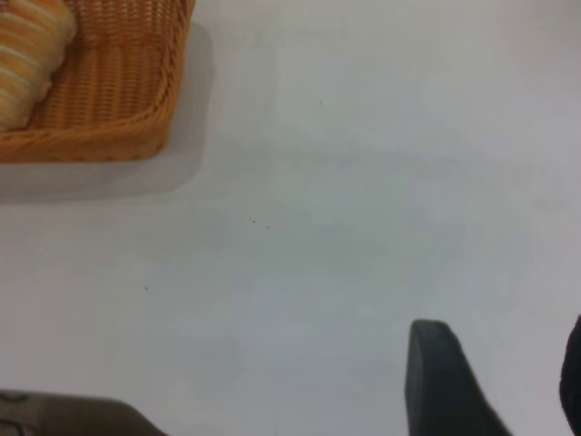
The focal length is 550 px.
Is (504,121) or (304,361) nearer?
(304,361)

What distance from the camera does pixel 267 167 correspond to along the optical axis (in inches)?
18.83

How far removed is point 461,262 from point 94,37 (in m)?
0.39

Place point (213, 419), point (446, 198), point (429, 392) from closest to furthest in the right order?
point (429, 392)
point (213, 419)
point (446, 198)

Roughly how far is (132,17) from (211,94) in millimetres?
103

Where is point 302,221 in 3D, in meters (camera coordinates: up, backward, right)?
(0.001, -0.456, 0.014)

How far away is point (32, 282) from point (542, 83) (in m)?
0.47

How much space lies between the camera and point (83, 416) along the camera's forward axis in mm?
389

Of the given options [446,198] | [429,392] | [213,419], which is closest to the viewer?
[429,392]

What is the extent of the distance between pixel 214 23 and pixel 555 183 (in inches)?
13.70

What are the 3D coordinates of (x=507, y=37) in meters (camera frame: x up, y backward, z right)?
(0.178, -0.536, 0.212)

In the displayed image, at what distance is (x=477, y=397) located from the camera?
0.307 ft

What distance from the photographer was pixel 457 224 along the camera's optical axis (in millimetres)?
453

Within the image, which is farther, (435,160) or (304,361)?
(435,160)

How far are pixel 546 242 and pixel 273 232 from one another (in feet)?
0.72

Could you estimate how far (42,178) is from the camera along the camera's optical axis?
47.6cm

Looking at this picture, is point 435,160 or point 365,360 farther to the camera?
point 435,160

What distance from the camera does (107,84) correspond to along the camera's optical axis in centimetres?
51.0

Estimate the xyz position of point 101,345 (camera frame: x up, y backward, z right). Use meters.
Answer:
(-0.092, -0.414, -0.138)

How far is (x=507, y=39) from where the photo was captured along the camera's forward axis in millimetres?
535

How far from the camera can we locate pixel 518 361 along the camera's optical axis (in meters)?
0.41

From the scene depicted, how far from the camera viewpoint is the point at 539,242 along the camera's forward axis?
445 mm

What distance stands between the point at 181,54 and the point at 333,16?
195 millimetres
